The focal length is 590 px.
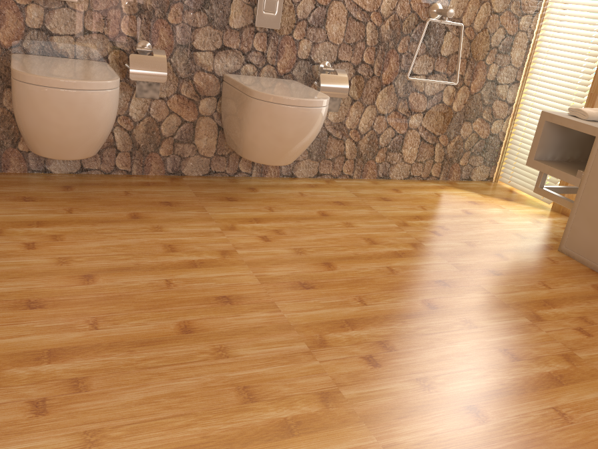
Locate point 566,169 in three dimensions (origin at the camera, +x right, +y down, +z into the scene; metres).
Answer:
(1.24, -0.25, 2.73)

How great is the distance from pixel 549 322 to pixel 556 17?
2063 millimetres

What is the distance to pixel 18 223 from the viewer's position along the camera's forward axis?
2107 mm

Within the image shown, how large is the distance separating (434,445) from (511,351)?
57 centimetres

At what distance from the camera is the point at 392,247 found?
7.96 ft

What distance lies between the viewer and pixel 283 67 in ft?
9.37

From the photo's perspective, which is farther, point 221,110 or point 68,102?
point 221,110

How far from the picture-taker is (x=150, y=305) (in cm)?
172

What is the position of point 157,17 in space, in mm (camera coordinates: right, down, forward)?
(-606, -885, 2543)

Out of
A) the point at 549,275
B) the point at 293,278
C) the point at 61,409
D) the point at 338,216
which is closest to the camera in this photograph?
the point at 61,409

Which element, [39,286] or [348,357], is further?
[39,286]

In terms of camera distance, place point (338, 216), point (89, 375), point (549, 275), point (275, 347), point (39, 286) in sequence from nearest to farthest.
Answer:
point (89, 375)
point (275, 347)
point (39, 286)
point (549, 275)
point (338, 216)

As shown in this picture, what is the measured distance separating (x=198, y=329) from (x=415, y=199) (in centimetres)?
177

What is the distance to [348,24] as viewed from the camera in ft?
9.53

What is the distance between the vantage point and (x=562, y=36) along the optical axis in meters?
3.26

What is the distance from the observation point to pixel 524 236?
9.24ft

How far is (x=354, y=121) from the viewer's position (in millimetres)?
3128

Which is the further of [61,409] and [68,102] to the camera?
[68,102]

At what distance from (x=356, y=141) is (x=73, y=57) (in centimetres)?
146

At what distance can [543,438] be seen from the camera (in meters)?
1.42

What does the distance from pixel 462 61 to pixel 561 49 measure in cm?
55

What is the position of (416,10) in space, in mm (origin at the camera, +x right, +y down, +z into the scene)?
(601, -1090, 3025)

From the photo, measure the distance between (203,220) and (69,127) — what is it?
2.00 feet
